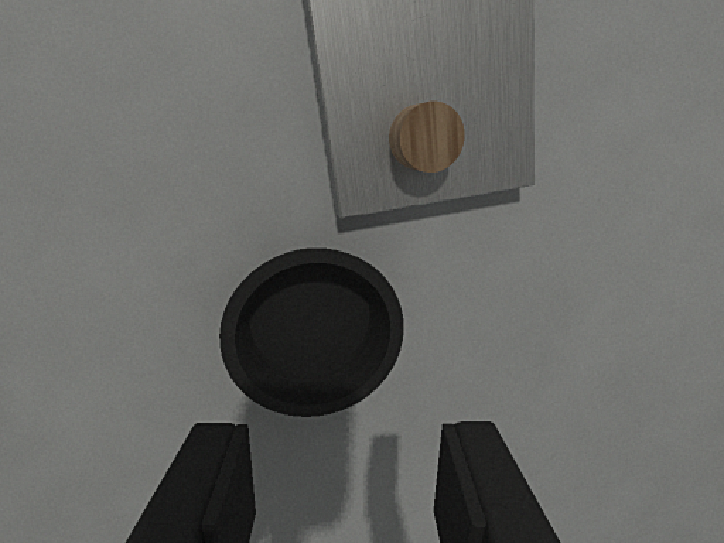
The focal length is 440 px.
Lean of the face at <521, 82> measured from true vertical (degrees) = 90
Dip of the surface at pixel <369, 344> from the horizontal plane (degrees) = 73
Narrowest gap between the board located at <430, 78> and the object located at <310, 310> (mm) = 10
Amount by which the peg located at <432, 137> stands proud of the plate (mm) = 12
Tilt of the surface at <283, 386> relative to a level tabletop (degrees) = 75
